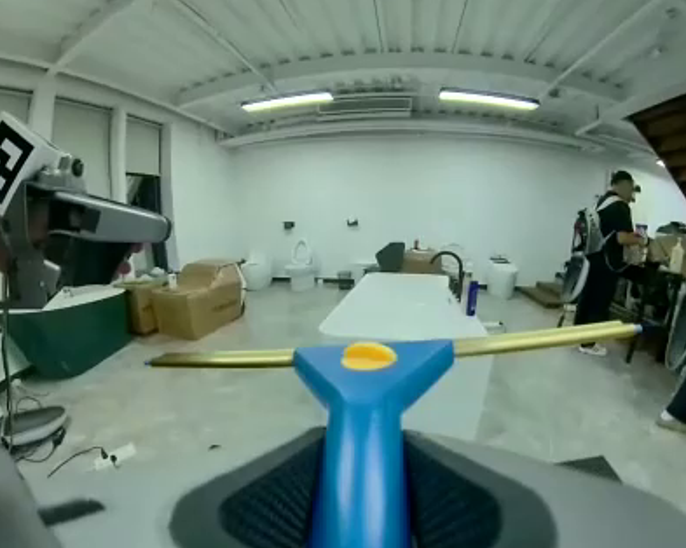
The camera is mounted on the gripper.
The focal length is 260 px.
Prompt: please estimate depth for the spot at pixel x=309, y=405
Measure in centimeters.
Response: About 147.4 cm.

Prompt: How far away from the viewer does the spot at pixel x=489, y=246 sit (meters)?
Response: About 3.855 m.

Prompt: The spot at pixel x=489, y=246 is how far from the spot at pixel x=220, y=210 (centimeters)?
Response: About 445.7 cm.

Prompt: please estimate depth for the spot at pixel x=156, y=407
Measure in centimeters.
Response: About 139.7 cm.

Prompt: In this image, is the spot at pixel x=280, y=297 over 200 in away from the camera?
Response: No.

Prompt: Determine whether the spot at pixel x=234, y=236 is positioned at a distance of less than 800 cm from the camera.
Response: Yes.

